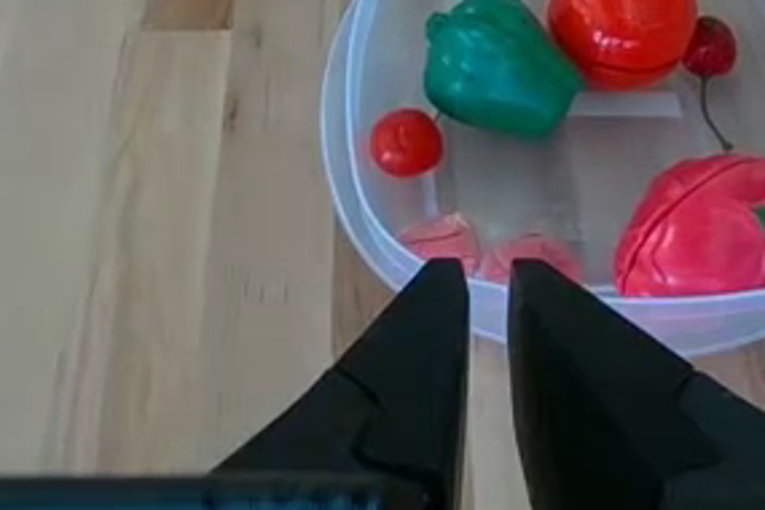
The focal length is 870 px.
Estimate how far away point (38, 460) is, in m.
0.269
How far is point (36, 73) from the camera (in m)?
0.350
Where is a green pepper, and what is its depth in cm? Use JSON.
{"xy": [495, 60], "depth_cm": 30.5}
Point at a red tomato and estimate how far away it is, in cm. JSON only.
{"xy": [624, 12], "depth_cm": 31.0}
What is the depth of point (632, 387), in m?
0.072
